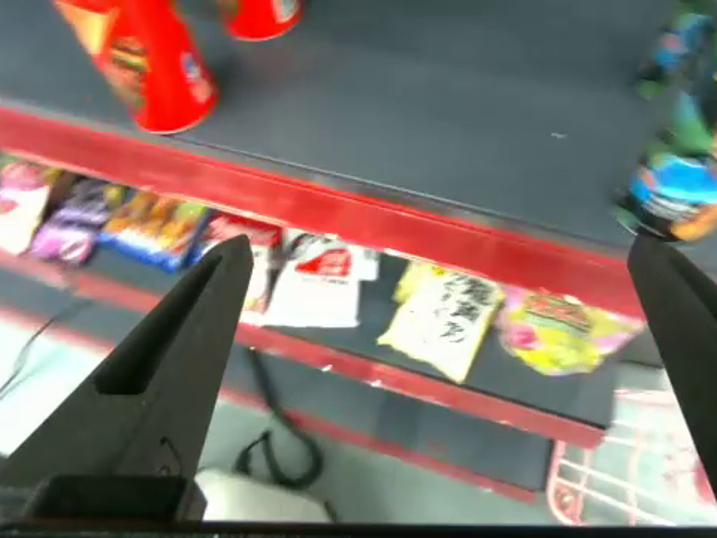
Seen from the camera, the spot at (713, 208) lies at a depth of 249 millimetres.
Relative to the camera, the spot at (557, 314) sits at a depth of 573 millimetres.
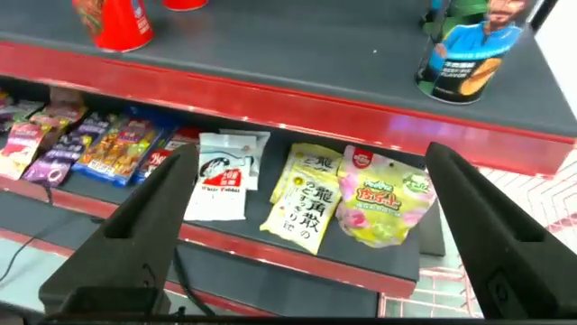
Seen from the camera, the spot at (454, 117) lies at a depth of 263 millimetres.
Relative to the camera, the spot at (253, 186) sits at a depth of 690 millimetres.
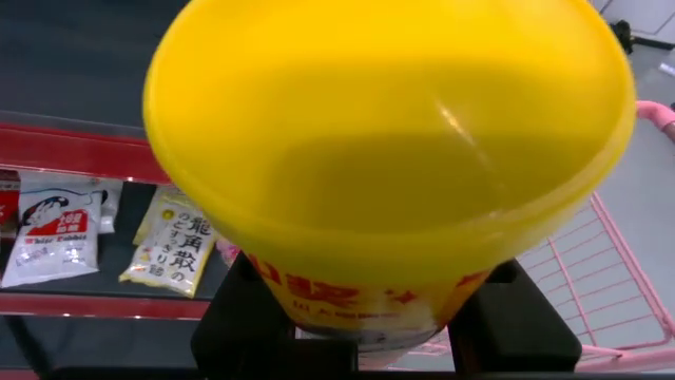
Seen from the camera, the spot at (77, 37) lies at a depth of 351 millimetres.
Relative to the camera, the spot at (93, 197) sits at a depth of 643 millimetres.
